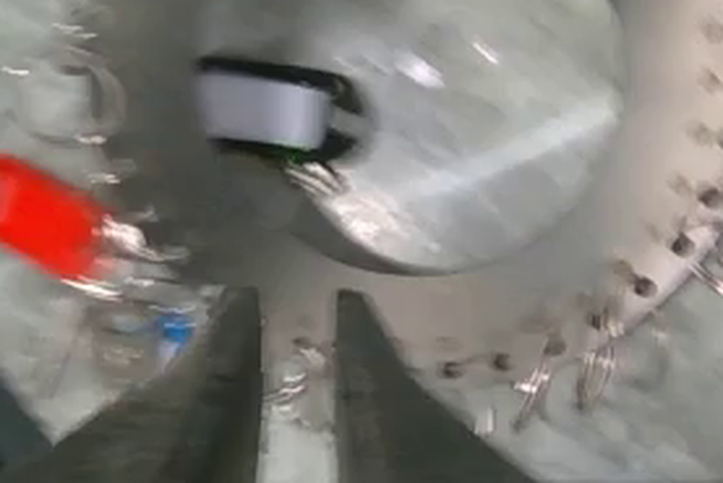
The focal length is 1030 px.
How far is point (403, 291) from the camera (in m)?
0.22
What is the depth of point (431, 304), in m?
0.22
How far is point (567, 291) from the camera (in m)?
0.21
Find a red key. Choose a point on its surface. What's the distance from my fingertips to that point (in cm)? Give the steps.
Where the fingertips would meet: at (293, 313), depth ~ 14.9 cm
Red key: at (16, 204), depth ~ 26.2 cm
Ahead = object depth - fingertip depth = 26.2 - 14.9 = 11.3 cm
Right of the fingertips ~ -7.5 cm
Down from the fingertips ~ -1.4 cm
Straight-line distance = sqrt(ahead**2 + right**2 + down**2) = sqrt(11.3**2 + (-7.5)**2 + (-1.4)**2) = 13.6 cm
